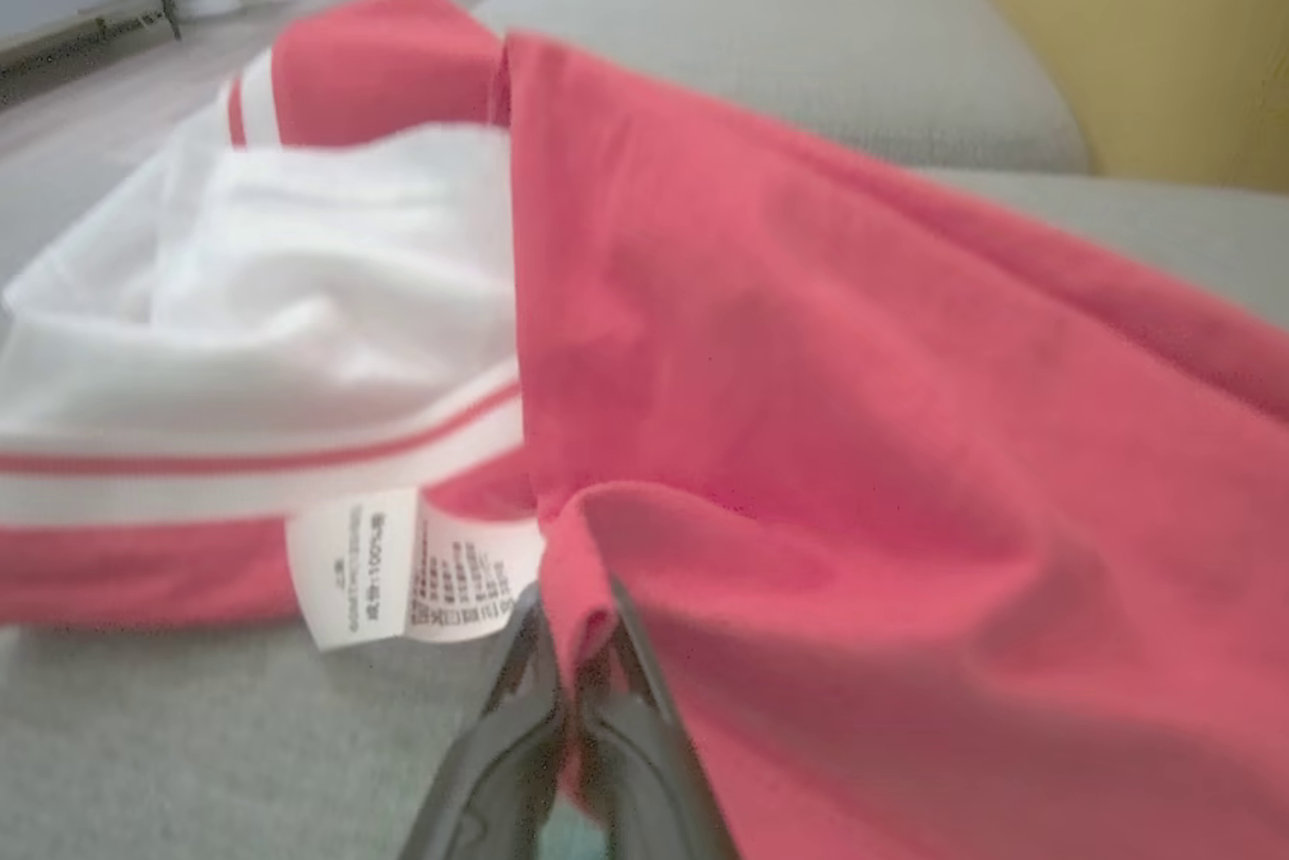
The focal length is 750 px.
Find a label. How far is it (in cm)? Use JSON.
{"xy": [417, 574], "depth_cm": 12.7}
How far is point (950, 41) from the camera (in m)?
0.550
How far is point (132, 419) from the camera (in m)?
0.137
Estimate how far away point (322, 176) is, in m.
0.176
